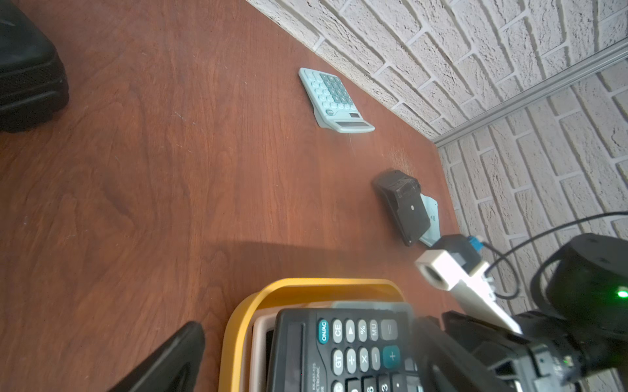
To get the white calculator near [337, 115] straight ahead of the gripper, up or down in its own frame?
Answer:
up
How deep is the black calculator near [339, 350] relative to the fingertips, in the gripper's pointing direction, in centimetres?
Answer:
4.5
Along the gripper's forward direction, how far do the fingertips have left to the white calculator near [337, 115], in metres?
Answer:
0.366
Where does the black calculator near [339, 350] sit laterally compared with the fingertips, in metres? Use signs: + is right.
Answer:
+0.024
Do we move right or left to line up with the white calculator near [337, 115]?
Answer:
right
